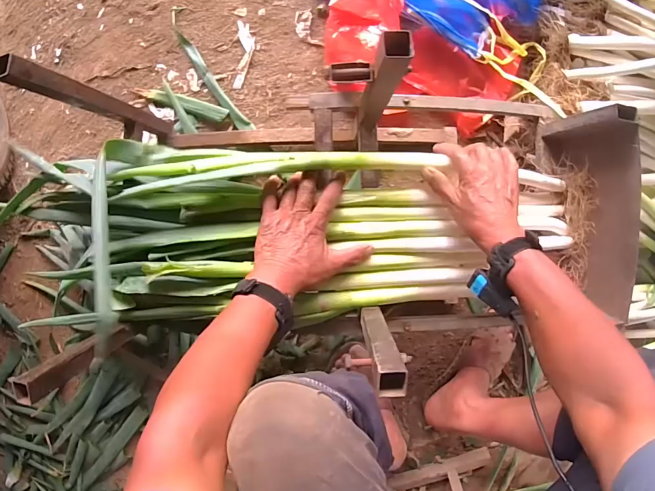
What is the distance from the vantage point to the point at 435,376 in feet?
2.380

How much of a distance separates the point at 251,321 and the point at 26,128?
791 mm

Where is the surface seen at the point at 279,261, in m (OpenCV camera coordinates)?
(-0.059, 0.020, 0.490)

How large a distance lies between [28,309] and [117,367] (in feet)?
0.959

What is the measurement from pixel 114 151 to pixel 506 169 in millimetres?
543

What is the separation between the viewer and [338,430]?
312mm

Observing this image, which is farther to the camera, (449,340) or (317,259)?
(449,340)

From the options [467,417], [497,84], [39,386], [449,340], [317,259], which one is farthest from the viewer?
[449,340]

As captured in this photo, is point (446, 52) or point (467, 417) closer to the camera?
point (467, 417)

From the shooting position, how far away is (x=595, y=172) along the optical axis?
456 mm

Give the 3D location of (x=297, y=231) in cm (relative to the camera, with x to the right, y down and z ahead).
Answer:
(-3.7, -1.7, 50.4)

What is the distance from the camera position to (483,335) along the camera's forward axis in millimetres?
684

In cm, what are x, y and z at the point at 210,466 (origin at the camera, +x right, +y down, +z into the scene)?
(-9.6, 18.4, 28.9)

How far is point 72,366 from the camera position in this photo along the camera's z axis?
371 millimetres

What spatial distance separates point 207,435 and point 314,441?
9.2 cm

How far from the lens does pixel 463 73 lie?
0.659 meters

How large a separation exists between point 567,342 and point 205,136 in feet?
2.064

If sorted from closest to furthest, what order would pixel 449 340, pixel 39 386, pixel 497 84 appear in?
pixel 39 386
pixel 497 84
pixel 449 340

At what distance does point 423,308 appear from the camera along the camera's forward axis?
0.710m

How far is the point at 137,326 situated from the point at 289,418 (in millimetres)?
347

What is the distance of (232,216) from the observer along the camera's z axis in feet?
1.794

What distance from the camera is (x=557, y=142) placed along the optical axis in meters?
0.516
